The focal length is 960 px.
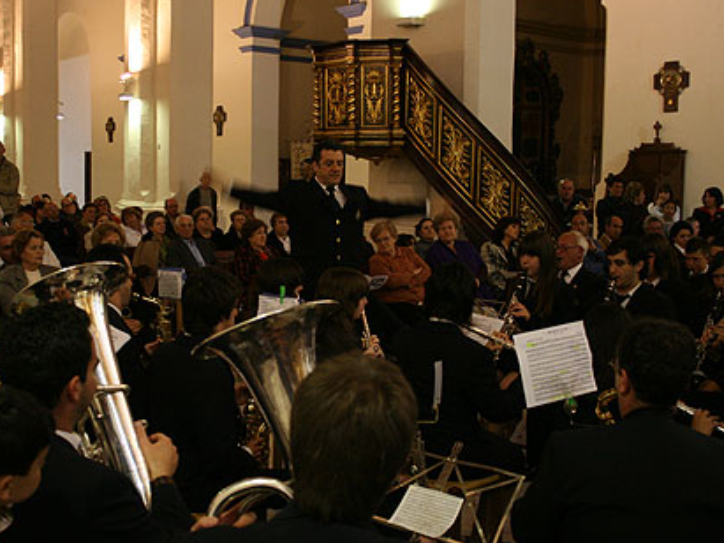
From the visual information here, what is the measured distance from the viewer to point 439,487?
135 inches

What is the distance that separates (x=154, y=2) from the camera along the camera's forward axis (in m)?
10.3

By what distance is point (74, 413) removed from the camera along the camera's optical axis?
2.11 m

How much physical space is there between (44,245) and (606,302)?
3485 mm

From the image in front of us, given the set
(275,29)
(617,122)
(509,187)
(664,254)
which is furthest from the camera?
(275,29)

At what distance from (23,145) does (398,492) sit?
34.1ft

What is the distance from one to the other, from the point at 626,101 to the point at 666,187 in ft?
6.15

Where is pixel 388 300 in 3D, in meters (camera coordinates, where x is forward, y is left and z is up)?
(6.54, -0.18, -0.20)

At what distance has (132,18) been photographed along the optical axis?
34.3 feet

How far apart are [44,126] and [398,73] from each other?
6008mm

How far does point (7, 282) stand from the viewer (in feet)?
18.4

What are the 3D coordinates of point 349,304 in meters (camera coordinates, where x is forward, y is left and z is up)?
(3.93, 0.05, -0.13)

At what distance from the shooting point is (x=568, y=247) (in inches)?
222

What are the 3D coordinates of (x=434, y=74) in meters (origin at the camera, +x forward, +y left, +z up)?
(8.57, -0.63, 1.73)

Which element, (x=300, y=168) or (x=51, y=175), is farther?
(x=300, y=168)

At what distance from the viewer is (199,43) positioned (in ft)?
33.4

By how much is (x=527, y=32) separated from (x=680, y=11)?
583 cm

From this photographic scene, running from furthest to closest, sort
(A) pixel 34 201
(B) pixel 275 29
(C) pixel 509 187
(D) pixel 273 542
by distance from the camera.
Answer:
(B) pixel 275 29, (A) pixel 34 201, (C) pixel 509 187, (D) pixel 273 542

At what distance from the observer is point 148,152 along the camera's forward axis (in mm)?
10497

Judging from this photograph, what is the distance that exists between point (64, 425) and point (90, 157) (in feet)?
65.7

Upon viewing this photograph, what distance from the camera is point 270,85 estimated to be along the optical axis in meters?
16.1

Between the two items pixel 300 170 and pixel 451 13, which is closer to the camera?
pixel 451 13
